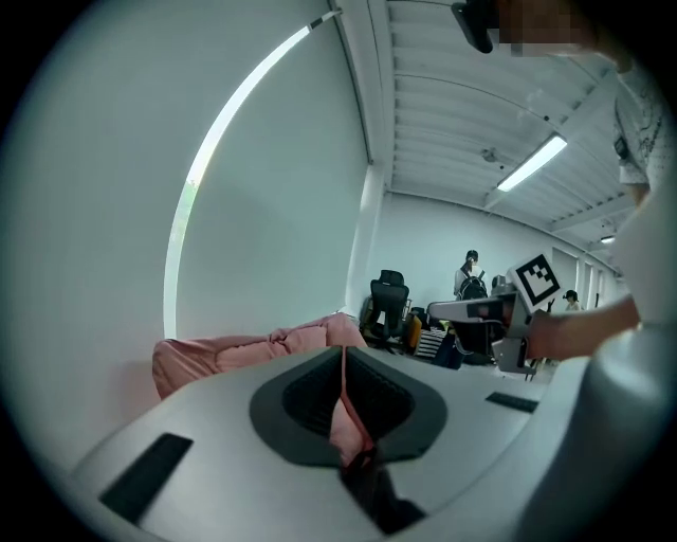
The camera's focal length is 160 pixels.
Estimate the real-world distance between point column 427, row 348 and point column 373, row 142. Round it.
Around 2.7 meters
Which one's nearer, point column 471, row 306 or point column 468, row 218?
Point column 471, row 306
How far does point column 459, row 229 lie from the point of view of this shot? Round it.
Around 2.3 meters
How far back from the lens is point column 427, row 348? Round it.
Around 1.8 meters
